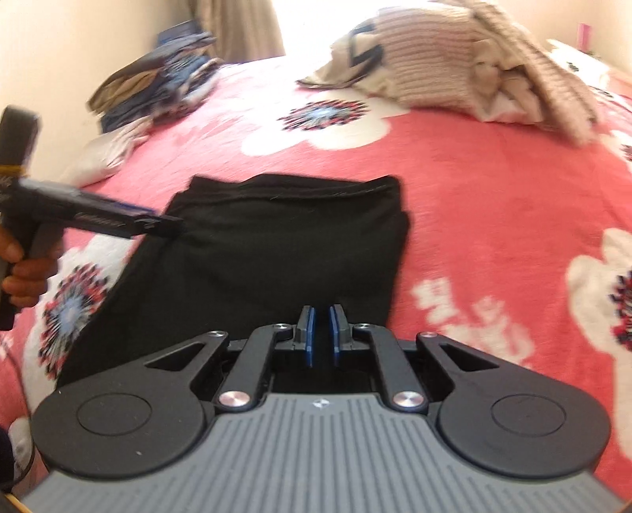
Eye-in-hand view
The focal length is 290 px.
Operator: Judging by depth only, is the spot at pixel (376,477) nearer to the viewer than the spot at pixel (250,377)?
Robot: Yes
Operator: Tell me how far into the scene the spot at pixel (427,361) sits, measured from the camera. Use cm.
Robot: Approx. 8 cm
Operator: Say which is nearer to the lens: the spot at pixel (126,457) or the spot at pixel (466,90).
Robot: The spot at pixel (126,457)
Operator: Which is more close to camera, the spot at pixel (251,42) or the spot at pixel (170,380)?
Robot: The spot at pixel (170,380)
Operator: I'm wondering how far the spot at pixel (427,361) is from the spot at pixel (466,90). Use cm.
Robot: Approx. 43 cm
